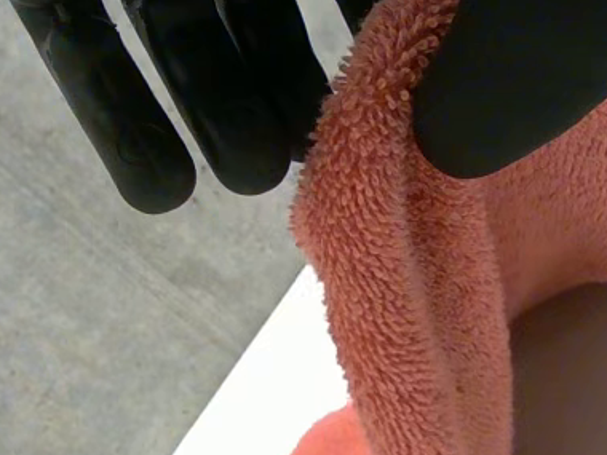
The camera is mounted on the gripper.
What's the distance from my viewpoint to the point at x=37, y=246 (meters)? about 0.649 m
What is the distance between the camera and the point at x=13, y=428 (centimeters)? about 61.9 cm
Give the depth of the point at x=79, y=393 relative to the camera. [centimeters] about 64.8 cm
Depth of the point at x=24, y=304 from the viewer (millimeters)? about 637 mm
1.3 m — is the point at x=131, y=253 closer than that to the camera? yep
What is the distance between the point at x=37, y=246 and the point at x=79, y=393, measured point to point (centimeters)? about 15.5 cm
